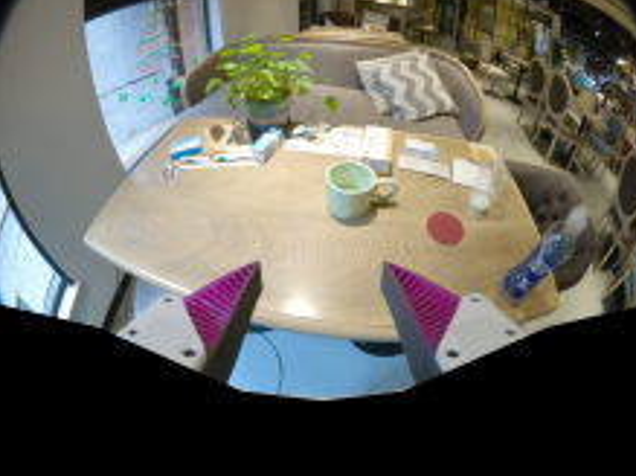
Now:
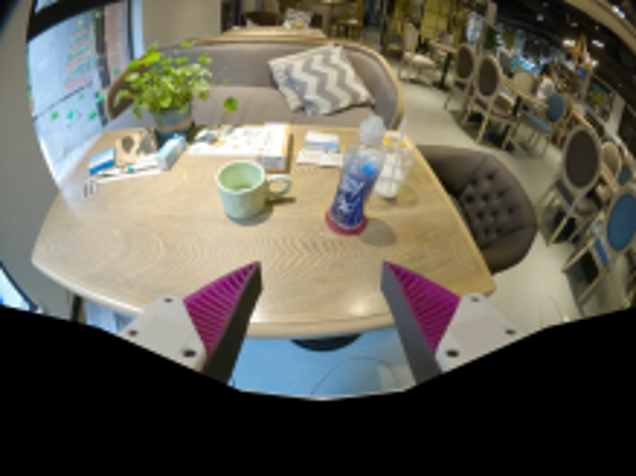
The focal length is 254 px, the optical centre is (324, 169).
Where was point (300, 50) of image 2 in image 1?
[387, 54]
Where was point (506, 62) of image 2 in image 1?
[571, 78]
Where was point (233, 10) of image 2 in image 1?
[310, 9]
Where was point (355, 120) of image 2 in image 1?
[442, 129]
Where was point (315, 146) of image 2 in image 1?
[414, 153]
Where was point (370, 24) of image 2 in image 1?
[443, 31]
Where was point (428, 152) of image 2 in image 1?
[512, 167]
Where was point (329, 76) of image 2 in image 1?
[416, 83]
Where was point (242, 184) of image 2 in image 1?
[348, 184]
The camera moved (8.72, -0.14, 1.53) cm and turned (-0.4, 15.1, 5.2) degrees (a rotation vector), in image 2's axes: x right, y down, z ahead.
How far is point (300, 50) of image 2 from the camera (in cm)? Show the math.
Same point in image 1: (387, 54)
Lens distortion: too large to triangulate
Depth by eye ≈ 152.4 cm
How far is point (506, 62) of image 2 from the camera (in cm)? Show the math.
Same point in image 1: (571, 78)
Lens distortion: too large to triangulate
Depth by eye ≈ 463.6 cm
